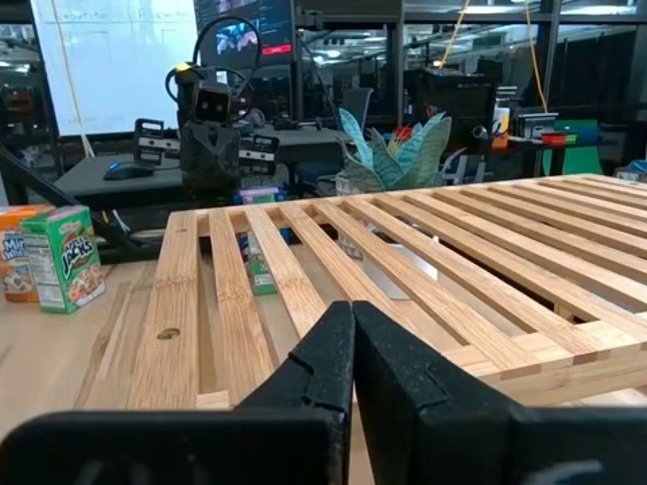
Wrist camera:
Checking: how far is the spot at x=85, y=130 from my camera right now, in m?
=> Somewhere near 3.164 meters.
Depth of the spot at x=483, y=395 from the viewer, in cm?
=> I'd estimate 6.2 centimeters.
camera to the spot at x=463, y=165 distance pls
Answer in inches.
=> Close to 100.8 inches.
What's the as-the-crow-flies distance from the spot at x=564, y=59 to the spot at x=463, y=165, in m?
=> My estimate is 2.541 meters.
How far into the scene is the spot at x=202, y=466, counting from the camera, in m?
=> It's about 0.035 meters away.
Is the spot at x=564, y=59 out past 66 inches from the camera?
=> Yep
